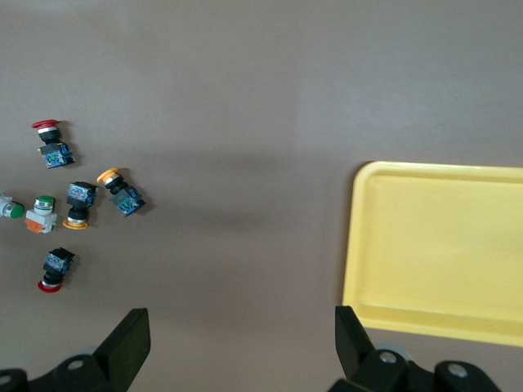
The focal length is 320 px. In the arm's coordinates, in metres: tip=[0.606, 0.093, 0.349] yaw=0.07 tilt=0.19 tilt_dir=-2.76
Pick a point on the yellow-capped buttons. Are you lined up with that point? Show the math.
Yellow-capped buttons: pixel (121, 195)
Where the gripper would land: (294, 196)
Offset right in the image ≈ -0.284 m
Offset up in the image ≈ 0.003 m
Image right, in the arm's axes = (cos(yaw), sin(yaw)) = (cos(0.07), sin(0.07)) = (0.998, 0.070)
Image up, in the arm's axes = (-sin(yaw), cos(yaw)) = (-0.070, 0.998)
Move = offset right × image right + offset up × image up = -0.284 × (0.998, 0.070) + 0.003 × (-0.070, 0.998) = (-0.284, -0.017) m
Target = tip + move = (0.606, 0.093) + (-0.284, -0.017) = (0.322, 0.076) m
Length of the move = √((-0.284)² + (-0.017)²) = 0.285 m
Lined up (within 0.02 m)? 0.285 ≥ 0.02, so no
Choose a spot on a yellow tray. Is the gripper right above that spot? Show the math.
Yellow tray: pixel (441, 254)
Where the gripper would land: (294, 196)
Offset right in the image ≈ 0.226 m
Offset up in the image ≈ -0.088 m
Image right, in the arm's axes = (cos(yaw), sin(yaw)) = (cos(0.07), sin(0.07)) = (0.998, 0.070)
Image up, in the arm's axes = (-sin(yaw), cos(yaw)) = (-0.070, 0.998)
Move = offset right × image right + offset up × image up = 0.226 × (0.998, 0.070) + (-0.088) × (-0.070, 0.998) = (0.232, -0.072) m
Target = tip + move = (0.606, 0.093) + (0.232, -0.072) = (0.838, 0.021) m
Length of the move = √(0.232² + (-0.072)²) = 0.243 m
Lined up (within 0.02 m)? 0.243 ≥ 0.02, so no
